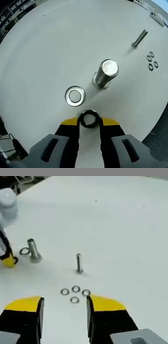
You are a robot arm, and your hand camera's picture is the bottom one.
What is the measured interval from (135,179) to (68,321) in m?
1.013

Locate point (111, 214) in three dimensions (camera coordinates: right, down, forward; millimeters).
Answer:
(112, -171, 548)

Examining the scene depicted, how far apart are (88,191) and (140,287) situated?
603 millimetres

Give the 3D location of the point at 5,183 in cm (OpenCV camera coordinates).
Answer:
(-140.3, -135.8, 211.5)

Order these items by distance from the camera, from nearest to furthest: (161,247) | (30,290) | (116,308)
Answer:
1. (116,308)
2. (30,290)
3. (161,247)

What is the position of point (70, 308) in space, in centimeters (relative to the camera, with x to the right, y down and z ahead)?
(-2.5, 10.1, 29.3)

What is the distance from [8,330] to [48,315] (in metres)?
0.231

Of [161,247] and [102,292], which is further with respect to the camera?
[161,247]

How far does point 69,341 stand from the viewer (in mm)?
244

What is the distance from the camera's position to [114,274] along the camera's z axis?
1.154 ft

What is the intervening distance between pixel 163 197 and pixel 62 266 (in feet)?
2.192

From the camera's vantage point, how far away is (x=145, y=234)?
45.6cm

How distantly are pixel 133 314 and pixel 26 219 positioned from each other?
513 mm

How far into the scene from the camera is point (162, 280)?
32.8 cm

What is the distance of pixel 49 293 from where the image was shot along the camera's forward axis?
12.58 inches

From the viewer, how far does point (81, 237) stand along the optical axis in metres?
0.457

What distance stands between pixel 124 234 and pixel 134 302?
0.779ft

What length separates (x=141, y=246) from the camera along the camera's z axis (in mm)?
418

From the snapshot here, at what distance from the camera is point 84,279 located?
1.135ft

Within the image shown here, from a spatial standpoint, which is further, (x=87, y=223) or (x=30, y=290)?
(x=87, y=223)

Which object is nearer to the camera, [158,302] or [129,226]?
[158,302]

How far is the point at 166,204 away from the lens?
0.604 meters

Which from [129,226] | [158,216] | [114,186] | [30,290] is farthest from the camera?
[114,186]
